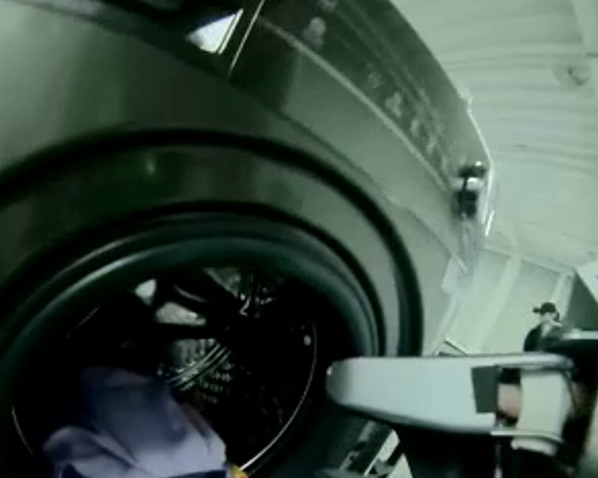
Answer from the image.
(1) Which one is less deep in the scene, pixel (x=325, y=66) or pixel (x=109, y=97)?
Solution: pixel (x=109, y=97)
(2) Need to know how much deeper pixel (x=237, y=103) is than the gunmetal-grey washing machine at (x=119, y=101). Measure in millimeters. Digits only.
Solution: 31
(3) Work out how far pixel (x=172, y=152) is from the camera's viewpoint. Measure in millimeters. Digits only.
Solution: 140
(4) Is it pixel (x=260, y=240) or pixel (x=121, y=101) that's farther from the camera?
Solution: pixel (x=260, y=240)
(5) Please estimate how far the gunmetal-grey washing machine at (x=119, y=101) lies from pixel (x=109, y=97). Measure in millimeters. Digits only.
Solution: 5
